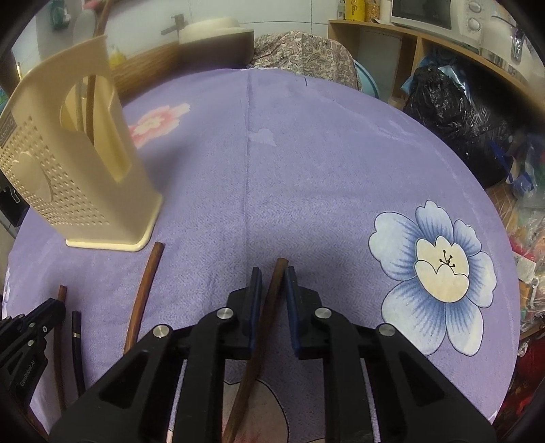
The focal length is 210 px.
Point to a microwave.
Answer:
[425,13]

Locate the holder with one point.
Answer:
(68, 170)

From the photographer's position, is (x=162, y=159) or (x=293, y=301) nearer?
(x=293, y=301)

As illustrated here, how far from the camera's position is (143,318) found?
0.11 metres

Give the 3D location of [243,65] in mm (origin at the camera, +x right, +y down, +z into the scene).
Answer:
(-93, -488, 526)

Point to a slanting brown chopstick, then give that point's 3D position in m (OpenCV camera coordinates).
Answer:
[278, 276], at (0.003, 0.035, 0.128)

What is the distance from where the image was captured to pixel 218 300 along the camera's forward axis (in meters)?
0.12

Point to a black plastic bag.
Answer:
(453, 112)

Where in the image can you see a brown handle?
[90,102]

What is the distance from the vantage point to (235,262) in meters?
0.14

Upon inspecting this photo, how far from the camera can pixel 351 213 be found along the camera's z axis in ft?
0.51

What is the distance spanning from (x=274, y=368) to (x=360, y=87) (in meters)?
0.87

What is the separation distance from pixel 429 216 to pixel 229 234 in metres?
0.17

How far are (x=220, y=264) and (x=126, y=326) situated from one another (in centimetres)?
8.7

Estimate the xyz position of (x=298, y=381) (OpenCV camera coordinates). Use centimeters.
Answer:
(1.4, 9.0, 9.0)

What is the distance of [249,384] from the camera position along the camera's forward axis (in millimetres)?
90

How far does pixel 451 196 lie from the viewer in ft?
0.53

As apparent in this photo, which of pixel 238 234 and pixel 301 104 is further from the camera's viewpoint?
pixel 301 104

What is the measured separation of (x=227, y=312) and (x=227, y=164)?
0.15 meters

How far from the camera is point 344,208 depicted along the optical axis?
0.16m

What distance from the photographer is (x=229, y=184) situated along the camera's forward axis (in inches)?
7.13

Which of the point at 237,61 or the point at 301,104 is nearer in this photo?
the point at 301,104
